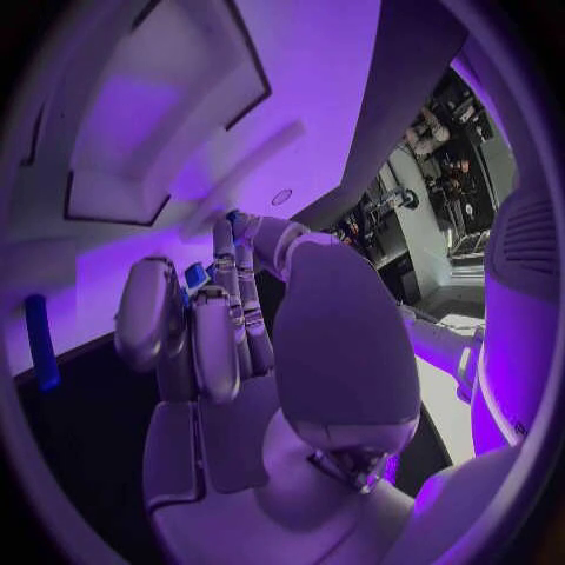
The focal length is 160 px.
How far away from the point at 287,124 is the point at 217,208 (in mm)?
67

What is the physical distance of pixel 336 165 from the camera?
151 millimetres

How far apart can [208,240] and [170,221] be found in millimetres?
55

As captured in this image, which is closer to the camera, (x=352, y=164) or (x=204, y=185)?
(x=204, y=185)

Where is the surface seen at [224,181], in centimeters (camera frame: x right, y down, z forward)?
(-3.4, -5.0, 8.8)

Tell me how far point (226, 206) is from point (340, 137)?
10.6cm

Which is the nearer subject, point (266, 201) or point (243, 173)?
point (243, 173)

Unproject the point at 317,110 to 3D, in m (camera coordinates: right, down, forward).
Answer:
(0.023, -0.082, 0.071)

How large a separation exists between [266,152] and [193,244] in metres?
0.093

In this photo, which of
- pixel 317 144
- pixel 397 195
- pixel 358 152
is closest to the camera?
pixel 317 144

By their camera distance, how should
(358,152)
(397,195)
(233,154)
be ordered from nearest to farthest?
1. (233,154)
2. (358,152)
3. (397,195)

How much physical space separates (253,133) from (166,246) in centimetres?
9.4

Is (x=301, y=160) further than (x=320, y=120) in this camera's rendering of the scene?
Yes

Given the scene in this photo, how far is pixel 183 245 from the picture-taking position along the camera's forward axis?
0.401 ft

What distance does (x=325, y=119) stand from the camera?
0.081 m

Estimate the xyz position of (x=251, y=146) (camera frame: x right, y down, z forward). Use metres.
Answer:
(-0.015, -0.061, 0.076)

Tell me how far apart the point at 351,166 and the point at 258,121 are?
0.165 metres

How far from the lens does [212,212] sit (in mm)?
108

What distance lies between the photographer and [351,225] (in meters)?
0.584

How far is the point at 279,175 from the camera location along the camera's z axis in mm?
112

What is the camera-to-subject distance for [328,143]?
4.22 inches

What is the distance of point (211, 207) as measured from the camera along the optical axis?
102 millimetres

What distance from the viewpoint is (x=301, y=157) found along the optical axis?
10.8 centimetres
